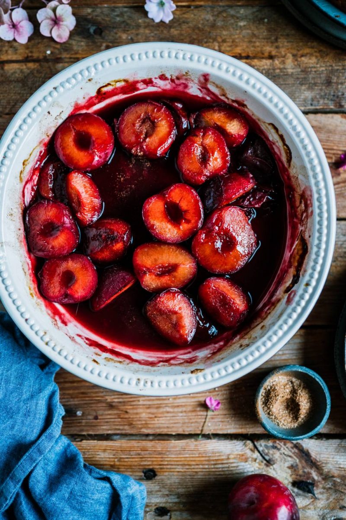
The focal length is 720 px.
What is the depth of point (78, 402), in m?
0.666
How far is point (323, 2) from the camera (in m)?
0.613
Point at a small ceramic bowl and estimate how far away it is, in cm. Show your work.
Location: (317, 408)
Edges: (279, 438), (315, 372)
Span in pixels = sqrt((315 - 279)^2 + (438 - 372)^2) = 75 px
Real span ≈ 6.7 cm
Depth = focal length * real span / span in pixels = 720 * 6.7 / 75 = 64.3 cm
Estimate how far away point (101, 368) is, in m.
0.603
